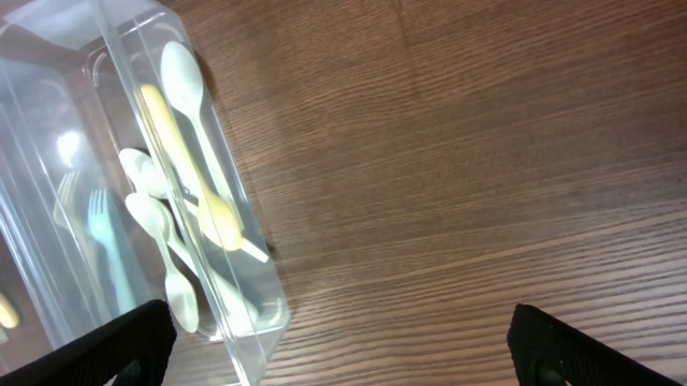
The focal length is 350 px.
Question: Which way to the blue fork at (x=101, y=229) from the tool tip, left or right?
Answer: That's left.

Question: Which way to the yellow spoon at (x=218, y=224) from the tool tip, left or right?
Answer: That's left.

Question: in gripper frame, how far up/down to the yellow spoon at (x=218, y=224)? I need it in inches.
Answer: It's 3.0 inches down.

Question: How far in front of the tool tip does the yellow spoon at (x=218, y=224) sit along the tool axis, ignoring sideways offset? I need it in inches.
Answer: Roughly 7.2 inches ahead of the tips.

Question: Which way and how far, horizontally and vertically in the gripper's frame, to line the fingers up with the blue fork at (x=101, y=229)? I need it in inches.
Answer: Move 9.3 inches left and 4.1 inches down.

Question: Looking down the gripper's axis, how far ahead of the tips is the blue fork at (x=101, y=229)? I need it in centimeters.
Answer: Around 21.9 centimeters forward.

